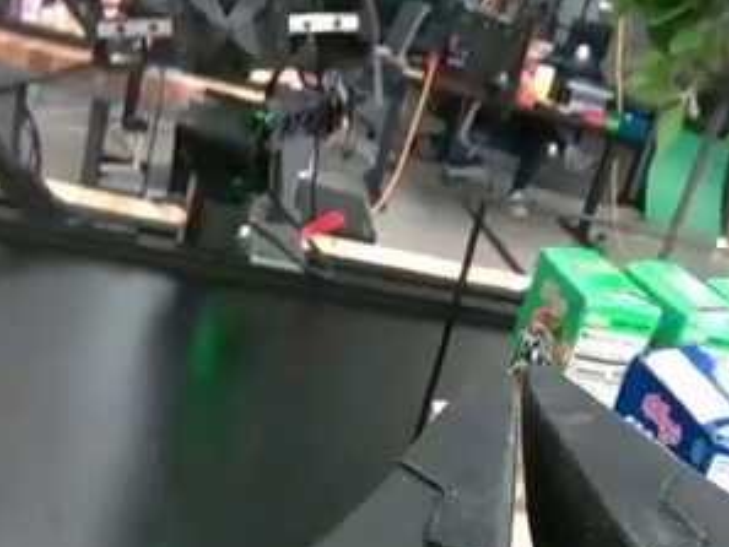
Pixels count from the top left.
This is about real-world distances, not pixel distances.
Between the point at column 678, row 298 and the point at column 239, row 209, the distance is 42.3 centimetres.
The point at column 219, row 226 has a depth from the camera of 73.1 centimetres.
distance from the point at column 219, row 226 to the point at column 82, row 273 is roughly 11.9 centimetres
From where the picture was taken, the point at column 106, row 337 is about 59.8 centimetres away.
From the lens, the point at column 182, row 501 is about 44.0 centimetres away.
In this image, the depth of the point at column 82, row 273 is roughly 69.3 centimetres.
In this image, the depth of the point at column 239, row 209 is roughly 72.6 centimetres.
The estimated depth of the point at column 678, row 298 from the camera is 41.7 centimetres.
